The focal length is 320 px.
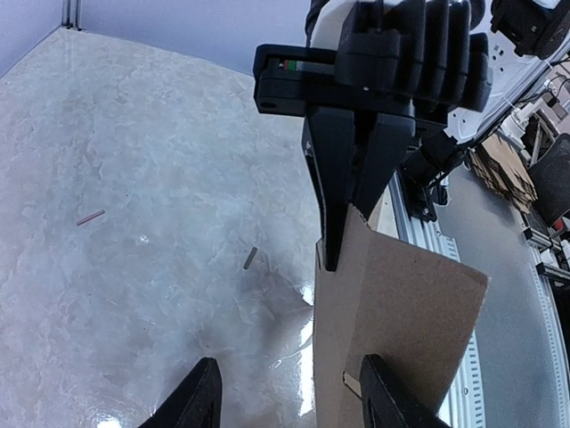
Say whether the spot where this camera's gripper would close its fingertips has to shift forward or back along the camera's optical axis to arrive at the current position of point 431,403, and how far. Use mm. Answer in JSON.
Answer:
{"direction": "back", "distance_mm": 22}

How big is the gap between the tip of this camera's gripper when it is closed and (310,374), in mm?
246

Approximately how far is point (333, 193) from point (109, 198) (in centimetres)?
28.8

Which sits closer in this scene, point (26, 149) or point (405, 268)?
point (405, 268)

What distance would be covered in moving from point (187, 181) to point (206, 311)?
16.4cm

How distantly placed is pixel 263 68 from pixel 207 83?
425mm

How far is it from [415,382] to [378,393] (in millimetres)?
13

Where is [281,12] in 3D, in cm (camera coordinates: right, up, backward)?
(-0.8, 38.0, -51.1)

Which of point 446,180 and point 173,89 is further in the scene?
point 446,180

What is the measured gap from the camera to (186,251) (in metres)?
0.33

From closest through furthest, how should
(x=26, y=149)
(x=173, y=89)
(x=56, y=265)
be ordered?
(x=56, y=265), (x=26, y=149), (x=173, y=89)

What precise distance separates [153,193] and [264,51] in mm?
271

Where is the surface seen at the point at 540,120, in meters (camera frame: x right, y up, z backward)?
(2.953, 1.087, -2.706)

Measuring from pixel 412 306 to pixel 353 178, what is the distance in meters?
0.07

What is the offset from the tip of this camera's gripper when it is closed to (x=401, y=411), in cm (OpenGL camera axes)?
(2.6, 0.5, 3.4)

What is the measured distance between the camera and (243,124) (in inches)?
18.78

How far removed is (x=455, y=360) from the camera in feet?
0.22

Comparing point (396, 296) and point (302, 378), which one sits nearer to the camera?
point (396, 296)

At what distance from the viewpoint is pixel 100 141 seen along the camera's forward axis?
0.35 meters

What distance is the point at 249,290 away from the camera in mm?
335

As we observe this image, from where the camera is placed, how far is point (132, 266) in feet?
0.96

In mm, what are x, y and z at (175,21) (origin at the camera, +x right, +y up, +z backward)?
(-220, 385, -522)

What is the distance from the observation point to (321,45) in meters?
0.13

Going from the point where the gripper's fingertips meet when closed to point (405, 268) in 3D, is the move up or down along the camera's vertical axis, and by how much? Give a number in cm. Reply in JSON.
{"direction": "up", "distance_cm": 3.5}

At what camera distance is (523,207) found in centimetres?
72.4

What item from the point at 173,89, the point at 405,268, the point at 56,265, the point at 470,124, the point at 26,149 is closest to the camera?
the point at 405,268

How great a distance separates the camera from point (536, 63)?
0.53m
